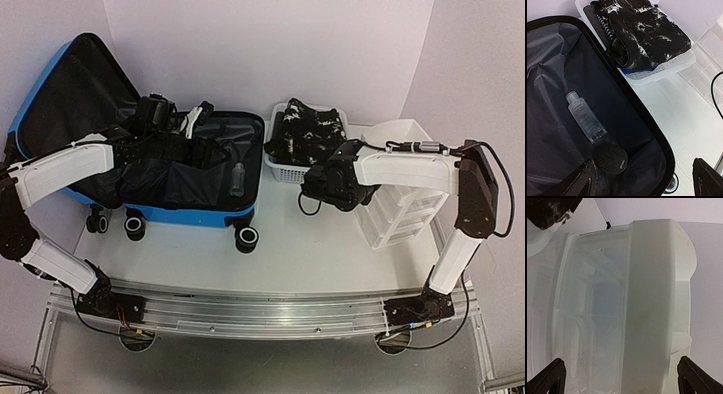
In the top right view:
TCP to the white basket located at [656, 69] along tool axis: 23.7 centimeters
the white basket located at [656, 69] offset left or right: right by 2.4 centimeters
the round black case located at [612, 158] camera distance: 25.2 centimeters
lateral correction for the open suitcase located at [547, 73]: left
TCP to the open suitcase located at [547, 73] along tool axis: 20.4 centimeters
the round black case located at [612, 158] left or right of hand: left
